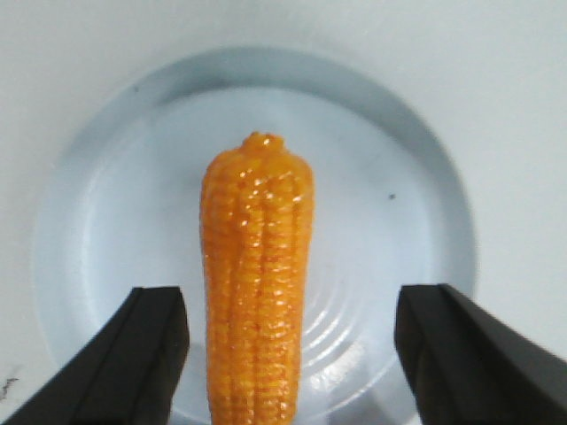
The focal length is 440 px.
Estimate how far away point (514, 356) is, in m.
0.077
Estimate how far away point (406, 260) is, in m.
0.201
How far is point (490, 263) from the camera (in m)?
0.202
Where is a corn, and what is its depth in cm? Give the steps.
Position in the image: (257, 194)
Edges: (205, 278), (304, 278)
Apparent size = 304 − 205 = 99 px
Actual size ≈ 3.4 cm
Depth = focal length × actual size ÷ apparent size = 440 × 3.4 ÷ 99 = 15.1 cm
